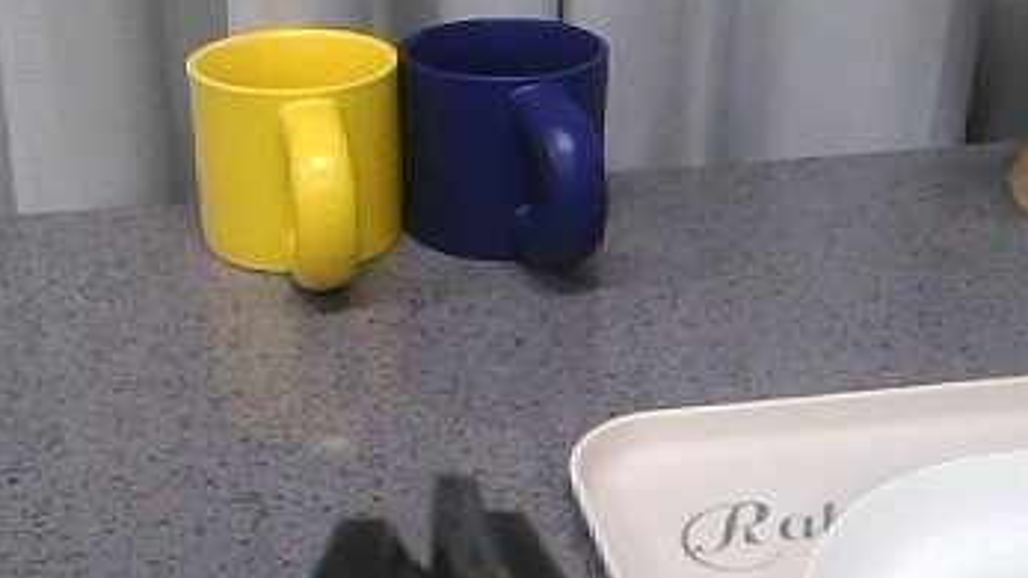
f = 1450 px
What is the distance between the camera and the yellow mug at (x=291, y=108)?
~56.6 centimetres
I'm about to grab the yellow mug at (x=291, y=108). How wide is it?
~8.4 centimetres
